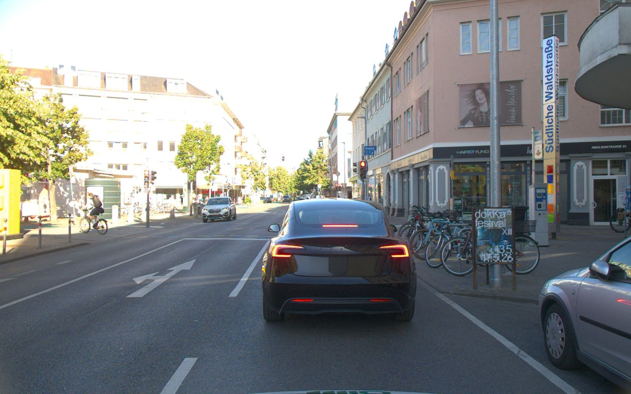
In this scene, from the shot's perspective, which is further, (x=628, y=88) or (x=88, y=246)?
(x=88, y=246)

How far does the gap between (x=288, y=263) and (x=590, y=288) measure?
290 cm

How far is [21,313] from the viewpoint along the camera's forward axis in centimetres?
722

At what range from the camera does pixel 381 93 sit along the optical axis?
4510 centimetres

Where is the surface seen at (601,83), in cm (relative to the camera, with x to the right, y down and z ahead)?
(596, -224, 1126)

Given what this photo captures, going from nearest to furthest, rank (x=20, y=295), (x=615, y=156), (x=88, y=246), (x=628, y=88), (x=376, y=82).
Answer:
(x=20, y=295), (x=628, y=88), (x=88, y=246), (x=615, y=156), (x=376, y=82)

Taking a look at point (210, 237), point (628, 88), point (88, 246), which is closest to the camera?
point (628, 88)

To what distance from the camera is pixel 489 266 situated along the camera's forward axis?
8.95m

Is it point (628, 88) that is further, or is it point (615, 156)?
point (615, 156)

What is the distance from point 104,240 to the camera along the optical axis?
2056 cm

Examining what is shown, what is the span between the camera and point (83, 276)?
10518 millimetres

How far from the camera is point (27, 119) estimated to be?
21.1 meters

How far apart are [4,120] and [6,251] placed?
638cm

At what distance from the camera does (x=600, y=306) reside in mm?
4150

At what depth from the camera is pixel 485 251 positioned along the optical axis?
853 centimetres

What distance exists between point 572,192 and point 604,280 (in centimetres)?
2334

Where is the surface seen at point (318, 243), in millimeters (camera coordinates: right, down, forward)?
(-22, 515, 5736)

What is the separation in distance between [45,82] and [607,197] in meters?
74.6

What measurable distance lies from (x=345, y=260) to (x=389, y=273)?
19.4 inches

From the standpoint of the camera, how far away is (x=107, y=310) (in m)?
7.16

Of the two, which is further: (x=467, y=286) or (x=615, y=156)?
(x=615, y=156)

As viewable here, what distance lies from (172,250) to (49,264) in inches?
128

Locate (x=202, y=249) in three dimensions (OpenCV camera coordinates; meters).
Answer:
(-3.39, 1.53, 15.23)
